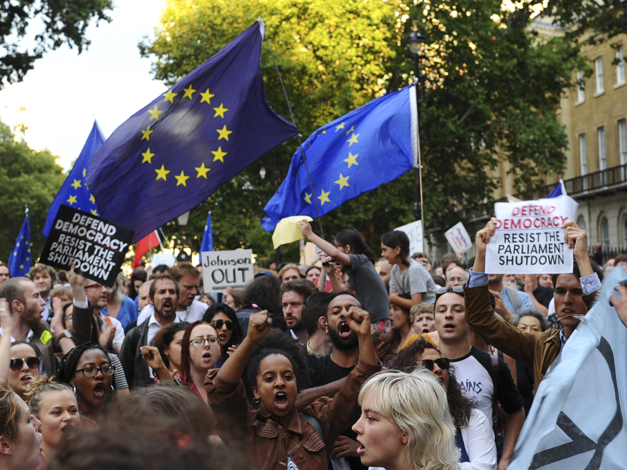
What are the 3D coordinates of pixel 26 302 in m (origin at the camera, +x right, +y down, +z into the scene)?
(-2.29, 0.54, 5.88)

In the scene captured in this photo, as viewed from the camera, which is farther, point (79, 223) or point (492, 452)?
point (79, 223)

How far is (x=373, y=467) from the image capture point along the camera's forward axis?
11.3ft

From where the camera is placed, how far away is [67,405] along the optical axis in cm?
397

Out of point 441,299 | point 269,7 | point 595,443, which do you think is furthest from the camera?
point 269,7

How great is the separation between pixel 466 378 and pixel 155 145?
4558 millimetres

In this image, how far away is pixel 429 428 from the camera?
322 cm

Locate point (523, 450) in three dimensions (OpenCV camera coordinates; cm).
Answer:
(71, 73, 251)

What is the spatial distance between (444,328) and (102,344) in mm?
3462

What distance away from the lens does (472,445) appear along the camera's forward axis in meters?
3.96

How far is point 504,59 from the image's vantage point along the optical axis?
30.1 m

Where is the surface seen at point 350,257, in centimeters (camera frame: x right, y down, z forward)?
(34, 21, 687)

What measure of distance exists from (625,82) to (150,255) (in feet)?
90.2

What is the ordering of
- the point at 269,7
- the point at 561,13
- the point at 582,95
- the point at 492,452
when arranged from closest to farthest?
the point at 492,452
the point at 561,13
the point at 269,7
the point at 582,95

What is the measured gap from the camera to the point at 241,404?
3863 millimetres

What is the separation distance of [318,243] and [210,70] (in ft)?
8.19

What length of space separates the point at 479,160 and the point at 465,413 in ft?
92.7

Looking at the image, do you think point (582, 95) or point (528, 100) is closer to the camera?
point (528, 100)

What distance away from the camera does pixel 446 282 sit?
8.98 meters

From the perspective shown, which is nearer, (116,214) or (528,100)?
(116,214)

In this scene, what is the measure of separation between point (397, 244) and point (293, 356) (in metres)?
3.36

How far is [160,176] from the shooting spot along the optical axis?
771 centimetres

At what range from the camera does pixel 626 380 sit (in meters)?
2.87
